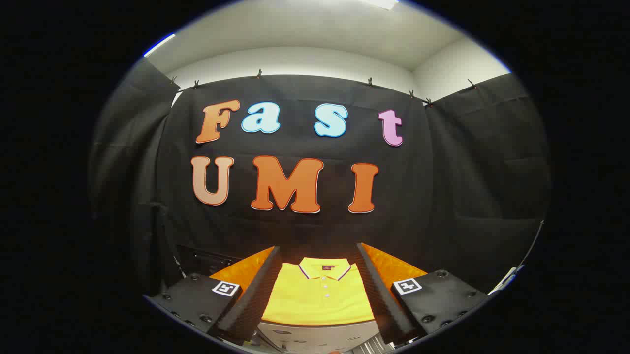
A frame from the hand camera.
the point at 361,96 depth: 93.5 cm
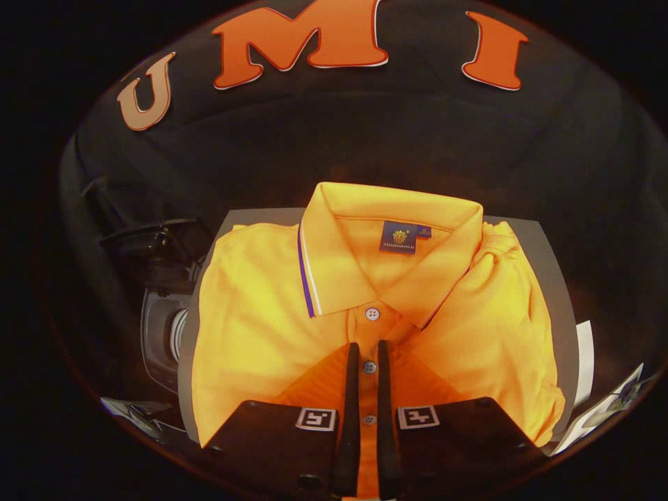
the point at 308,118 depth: 42.6 cm
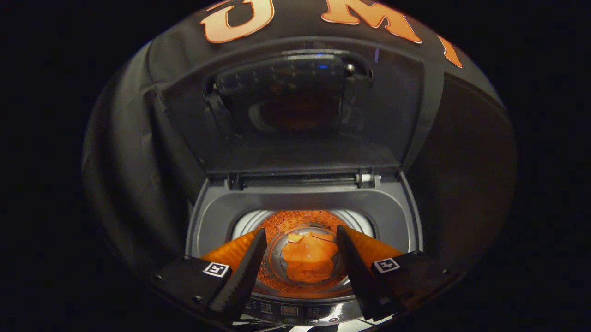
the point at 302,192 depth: 23.9 cm
